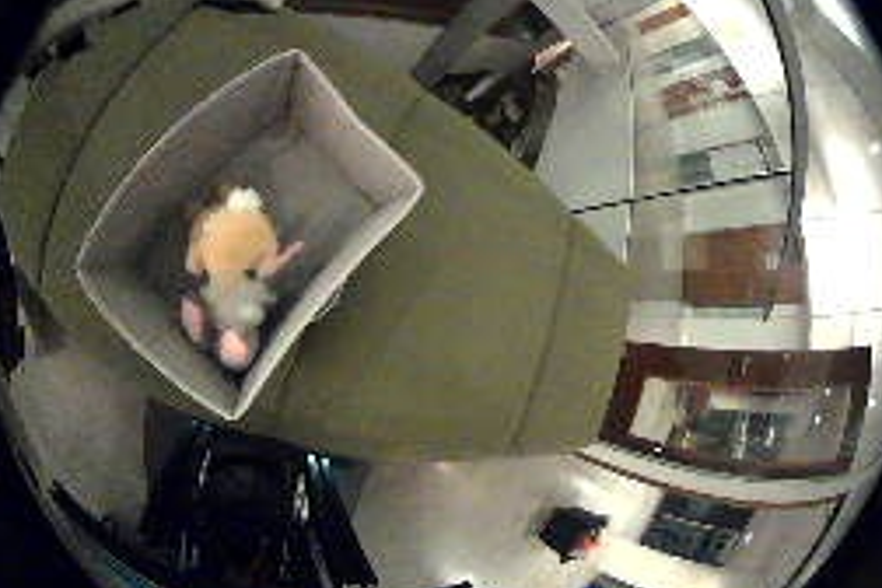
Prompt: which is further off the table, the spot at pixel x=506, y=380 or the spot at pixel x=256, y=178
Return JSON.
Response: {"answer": "spot at pixel x=256, y=178"}

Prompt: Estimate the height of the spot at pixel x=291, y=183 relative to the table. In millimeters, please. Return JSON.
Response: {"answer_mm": 20}

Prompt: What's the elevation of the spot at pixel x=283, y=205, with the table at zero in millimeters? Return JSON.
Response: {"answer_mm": 19}

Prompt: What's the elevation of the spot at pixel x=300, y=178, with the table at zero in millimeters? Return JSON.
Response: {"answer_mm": 20}

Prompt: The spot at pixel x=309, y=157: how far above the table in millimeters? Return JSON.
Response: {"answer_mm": 21}

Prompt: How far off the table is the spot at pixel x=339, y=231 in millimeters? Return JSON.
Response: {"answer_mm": 16}

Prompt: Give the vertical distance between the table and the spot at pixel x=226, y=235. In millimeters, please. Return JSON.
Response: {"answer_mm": 156}

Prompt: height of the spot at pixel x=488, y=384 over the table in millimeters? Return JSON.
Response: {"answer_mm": 0}

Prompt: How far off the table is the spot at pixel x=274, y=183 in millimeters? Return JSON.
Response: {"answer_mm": 20}

